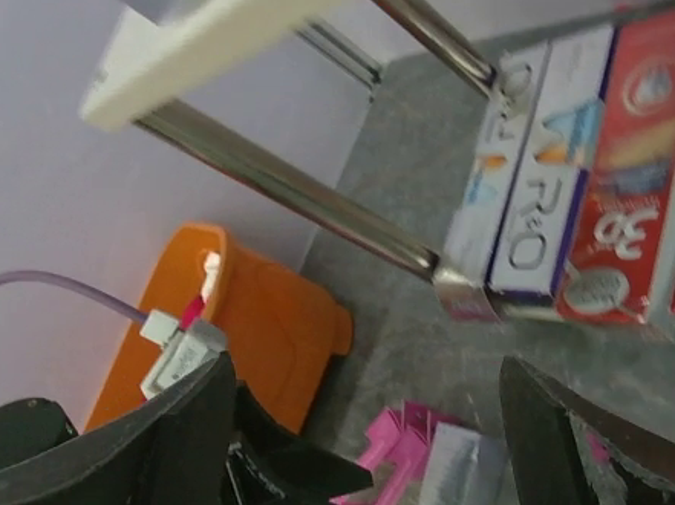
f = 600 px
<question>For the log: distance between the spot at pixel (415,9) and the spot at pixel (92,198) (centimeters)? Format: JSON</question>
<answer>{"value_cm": 47.3}</answer>
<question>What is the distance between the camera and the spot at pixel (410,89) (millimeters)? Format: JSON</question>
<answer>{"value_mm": 755}</answer>
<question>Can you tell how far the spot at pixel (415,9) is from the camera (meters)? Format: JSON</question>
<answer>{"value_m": 0.429}</answer>
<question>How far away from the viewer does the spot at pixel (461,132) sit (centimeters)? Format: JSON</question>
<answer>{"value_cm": 64.3}</answer>
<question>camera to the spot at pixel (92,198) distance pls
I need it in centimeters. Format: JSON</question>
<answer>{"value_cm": 73.4}</answer>
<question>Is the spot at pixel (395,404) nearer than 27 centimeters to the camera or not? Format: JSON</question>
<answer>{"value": false}</answer>
